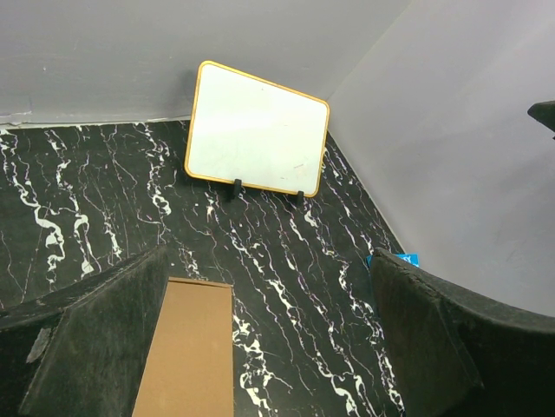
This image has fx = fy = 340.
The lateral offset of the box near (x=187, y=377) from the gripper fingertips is 4.3 inches left.
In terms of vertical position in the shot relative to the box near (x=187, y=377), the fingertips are further up.
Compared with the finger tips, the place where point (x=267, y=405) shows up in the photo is lower.
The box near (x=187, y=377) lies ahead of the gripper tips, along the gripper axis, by 1.4 inches.
